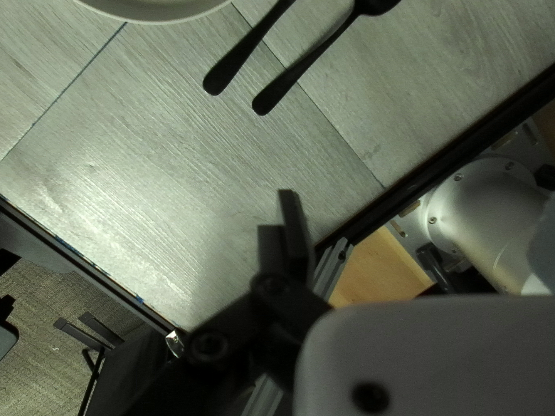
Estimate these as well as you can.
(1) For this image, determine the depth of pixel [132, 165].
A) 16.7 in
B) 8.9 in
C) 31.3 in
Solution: A) 16.7 in
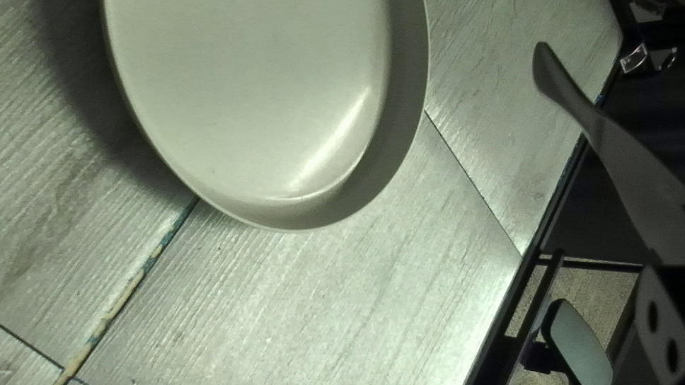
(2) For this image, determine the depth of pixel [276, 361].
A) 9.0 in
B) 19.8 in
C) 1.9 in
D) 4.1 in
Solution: B) 19.8 in
